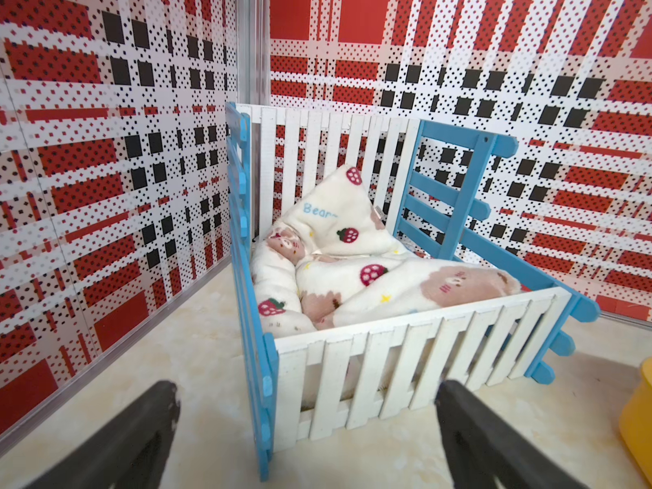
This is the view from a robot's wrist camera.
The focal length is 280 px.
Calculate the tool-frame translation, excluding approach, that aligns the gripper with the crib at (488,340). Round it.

right 6 in; down 4 in

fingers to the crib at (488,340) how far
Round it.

approx 9 in

